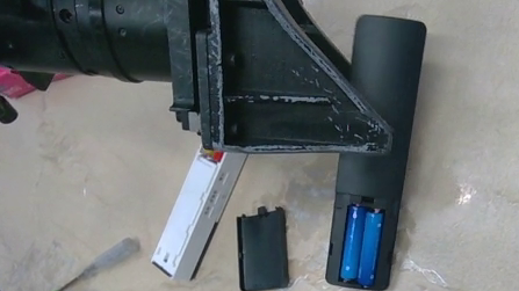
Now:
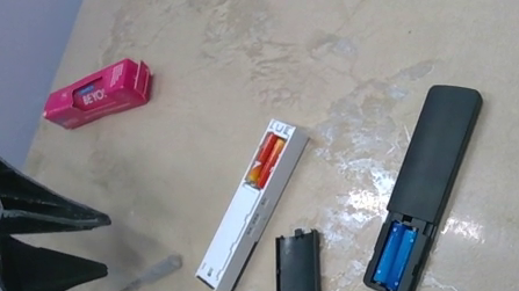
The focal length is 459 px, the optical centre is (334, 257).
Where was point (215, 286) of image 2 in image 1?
[172, 273]
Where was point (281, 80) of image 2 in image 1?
hidden
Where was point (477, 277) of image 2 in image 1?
[461, 259]
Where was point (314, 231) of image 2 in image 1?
[279, 208]
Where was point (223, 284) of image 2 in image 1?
[181, 270]
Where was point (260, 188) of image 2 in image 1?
[217, 161]
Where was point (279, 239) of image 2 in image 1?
[240, 218]
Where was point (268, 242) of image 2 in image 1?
[229, 223]
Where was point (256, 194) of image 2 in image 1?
[212, 168]
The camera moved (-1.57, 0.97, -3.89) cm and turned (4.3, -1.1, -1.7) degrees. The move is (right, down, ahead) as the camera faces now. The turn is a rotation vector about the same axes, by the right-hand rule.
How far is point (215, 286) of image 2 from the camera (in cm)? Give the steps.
Match in image 1: (172, 273)
Lens distortion: small
With the camera's turn undone = (172, 273) rotated by (-4.3, 1.1, 1.7) degrees = (180, 303)
Shift in x = 180 - 215 = -35 px
Pixels from centre = 180 - 334 = -154 px
Depth = (focal length · move right - pixels from centre · move ahead) / shift = (459 · (-1.57) - (-154) · (-3.89)) / (-35) = (-720.63 - 599.06) / (-35) = -1319.69 / (-35) = 37.7 cm
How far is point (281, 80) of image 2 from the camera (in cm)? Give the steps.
Match in image 1: hidden, so can't triangulate
Estimated depth ≈ 41.3 cm
